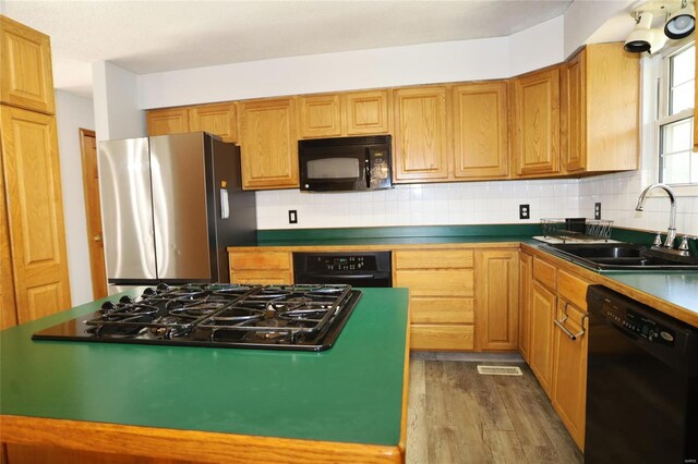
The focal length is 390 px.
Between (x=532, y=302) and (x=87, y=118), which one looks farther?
(x=87, y=118)

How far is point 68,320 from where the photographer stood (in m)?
1.10

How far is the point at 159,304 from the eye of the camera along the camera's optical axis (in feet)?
3.85

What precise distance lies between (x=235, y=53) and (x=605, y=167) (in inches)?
108

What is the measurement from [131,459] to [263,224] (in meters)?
2.87

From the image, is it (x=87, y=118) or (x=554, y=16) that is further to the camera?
(x=87, y=118)

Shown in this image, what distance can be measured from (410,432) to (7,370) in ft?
5.73

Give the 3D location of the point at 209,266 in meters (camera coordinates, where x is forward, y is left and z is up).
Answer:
(2.82, 1.02, -0.25)

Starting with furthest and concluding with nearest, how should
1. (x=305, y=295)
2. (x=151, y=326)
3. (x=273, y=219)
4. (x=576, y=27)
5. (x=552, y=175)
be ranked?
1. (x=273, y=219)
2. (x=552, y=175)
3. (x=576, y=27)
4. (x=305, y=295)
5. (x=151, y=326)

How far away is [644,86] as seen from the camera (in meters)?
2.24

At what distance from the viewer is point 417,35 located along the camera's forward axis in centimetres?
283

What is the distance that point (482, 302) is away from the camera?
276cm

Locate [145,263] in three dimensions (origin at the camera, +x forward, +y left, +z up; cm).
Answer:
(292, 154, -24)

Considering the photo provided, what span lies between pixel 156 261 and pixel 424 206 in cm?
218

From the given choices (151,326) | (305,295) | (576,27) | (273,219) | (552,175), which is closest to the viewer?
(151,326)

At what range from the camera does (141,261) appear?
2.94 m

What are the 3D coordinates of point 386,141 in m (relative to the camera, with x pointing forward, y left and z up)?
(3.00, -0.29, 0.71)

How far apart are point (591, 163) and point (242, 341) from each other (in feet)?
7.73

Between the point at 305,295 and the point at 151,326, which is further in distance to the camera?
the point at 305,295

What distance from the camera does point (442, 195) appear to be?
3.29 metres

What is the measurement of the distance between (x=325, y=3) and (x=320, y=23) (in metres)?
0.25

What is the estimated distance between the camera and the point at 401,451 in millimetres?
479

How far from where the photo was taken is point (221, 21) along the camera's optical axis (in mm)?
2527
